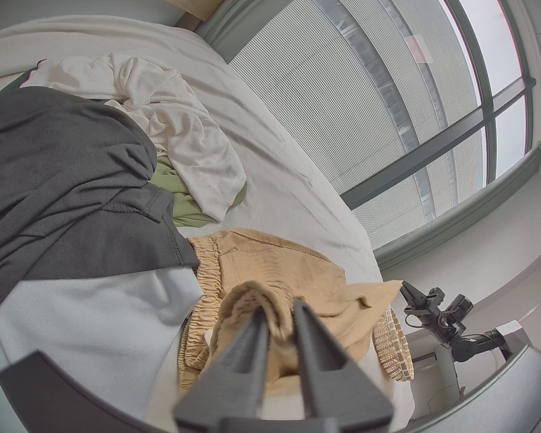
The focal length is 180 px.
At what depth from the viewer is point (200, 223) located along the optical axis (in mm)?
221

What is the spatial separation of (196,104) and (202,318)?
28.3 centimetres

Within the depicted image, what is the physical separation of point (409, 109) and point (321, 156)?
767 mm

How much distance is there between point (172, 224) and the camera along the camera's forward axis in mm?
169

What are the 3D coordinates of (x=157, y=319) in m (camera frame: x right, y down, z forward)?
(-0.098, 0.088, 0.125)

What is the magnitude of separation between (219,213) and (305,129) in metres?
1.087

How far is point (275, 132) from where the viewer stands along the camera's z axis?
721mm

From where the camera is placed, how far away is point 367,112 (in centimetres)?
99.3

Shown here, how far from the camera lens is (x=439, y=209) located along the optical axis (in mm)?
1271

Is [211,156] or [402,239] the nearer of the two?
[211,156]

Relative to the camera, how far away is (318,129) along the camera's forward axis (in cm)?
110.9

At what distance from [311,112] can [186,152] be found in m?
1.082

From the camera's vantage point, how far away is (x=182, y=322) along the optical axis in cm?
14.1

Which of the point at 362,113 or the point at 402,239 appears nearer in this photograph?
the point at 362,113

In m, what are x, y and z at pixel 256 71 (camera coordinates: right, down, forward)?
(-0.090, -0.871, 0.880)

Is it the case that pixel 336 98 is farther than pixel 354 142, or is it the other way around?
pixel 354 142

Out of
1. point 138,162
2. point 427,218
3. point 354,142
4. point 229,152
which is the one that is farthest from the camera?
point 427,218

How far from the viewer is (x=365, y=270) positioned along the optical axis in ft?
2.543

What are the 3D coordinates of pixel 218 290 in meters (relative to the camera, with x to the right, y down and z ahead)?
(-0.053, 0.076, 0.172)

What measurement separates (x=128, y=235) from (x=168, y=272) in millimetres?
45

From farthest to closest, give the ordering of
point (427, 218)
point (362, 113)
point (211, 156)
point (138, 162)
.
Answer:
1. point (427, 218)
2. point (362, 113)
3. point (211, 156)
4. point (138, 162)

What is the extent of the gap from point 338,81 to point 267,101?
473 mm

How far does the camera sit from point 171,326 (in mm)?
132
